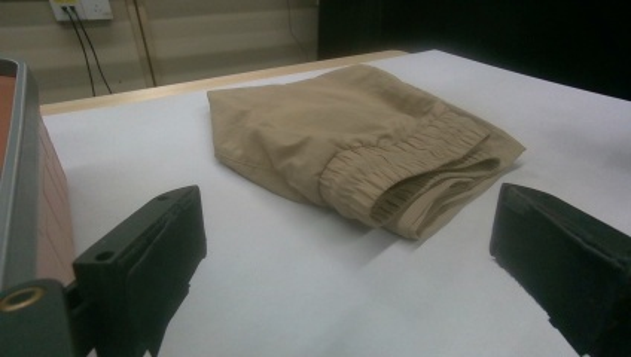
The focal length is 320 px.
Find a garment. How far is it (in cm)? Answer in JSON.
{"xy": [347, 140], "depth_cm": 24.7}
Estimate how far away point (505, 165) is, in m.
0.291
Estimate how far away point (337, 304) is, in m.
0.177
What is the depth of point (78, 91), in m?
1.207
